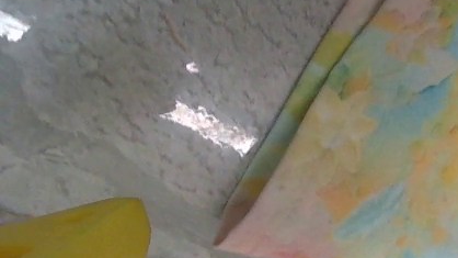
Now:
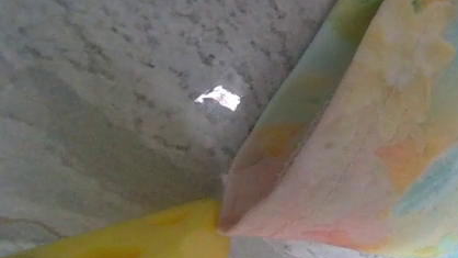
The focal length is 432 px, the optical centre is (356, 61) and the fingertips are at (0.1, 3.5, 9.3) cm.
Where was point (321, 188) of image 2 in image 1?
[278, 217]
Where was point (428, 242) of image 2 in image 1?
out of view
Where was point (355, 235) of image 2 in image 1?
[312, 255]
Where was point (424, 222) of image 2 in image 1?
[364, 246]
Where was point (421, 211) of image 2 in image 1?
[359, 237]
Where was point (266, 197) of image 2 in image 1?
[241, 221]
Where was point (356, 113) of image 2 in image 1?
[300, 166]
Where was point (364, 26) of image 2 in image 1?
[305, 111]
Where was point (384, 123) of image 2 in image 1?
[322, 173]
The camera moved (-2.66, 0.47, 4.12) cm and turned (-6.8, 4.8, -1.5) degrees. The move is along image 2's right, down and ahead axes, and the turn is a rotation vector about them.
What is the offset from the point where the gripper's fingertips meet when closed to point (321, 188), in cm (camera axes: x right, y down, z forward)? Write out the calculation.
Match in image 1: (278, 217)
Lens distortion: small
With the camera's turn undone = (278, 217) rotated by (6.8, -4.8, 1.5) degrees = (240, 161)
Disparity in x = 240 - 321 = -81 px
Pixels from centre = 240 - 356 = -116 px
Depth = (focal length * move right - pixels from centre * move ahead) / disparity = (432 * (-2.66) - (-116) * 4.12) / (-81) = (-1149.12 - (-477.92)) / (-81) = -671.2 / (-81) = 8.3 cm
Right of the camera = (x - centre x) * depth / focal length = (321 - 356) * 8.3 / 432 = -0.7 cm
Down from the camera = (y - centre y) * depth / focal length = (188 - 61) * 8.3 / 432 = 2.4 cm
Offset = (right, down, depth) - fingertips = (-0.7, 2.4, 8.3) - (0.1, 3.5, 9.3) = (-0.8, -1.1, -1.0) cm
Between the fingers? maybe
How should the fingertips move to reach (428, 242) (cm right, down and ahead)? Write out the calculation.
Match in image 1: out of view, so can't triangulate
Depth by eye ≈ 11.1 cm
Right of the camera = (x - centre x) * depth / focal length = (428 - 356) * 11.1 / 432 = 1.8 cm
Down from the camera = (y - centre y) * depth / focal length = (242 - 61) * 11.1 / 432 = 4.7 cm
Offset = (right, down, depth) - fingertips = (1.8, 4.7, 11.1) - (0.1, 3.5, 9.3) = (1.7, 1.2, 1.8) cm
Between the fingers? no
